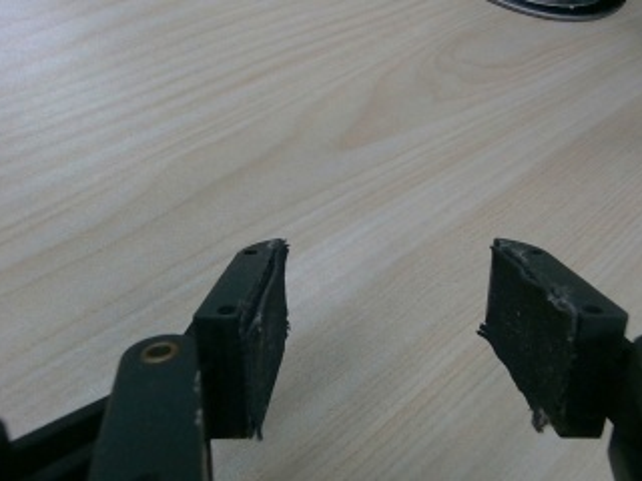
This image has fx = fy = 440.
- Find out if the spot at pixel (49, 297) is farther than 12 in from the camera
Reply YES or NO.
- NO.
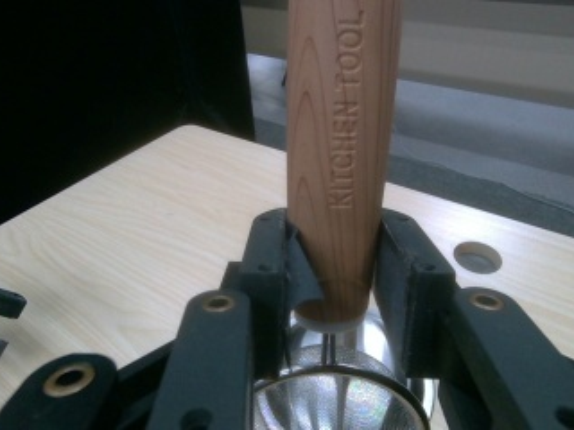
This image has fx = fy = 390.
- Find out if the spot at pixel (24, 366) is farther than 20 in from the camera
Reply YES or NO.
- NO.
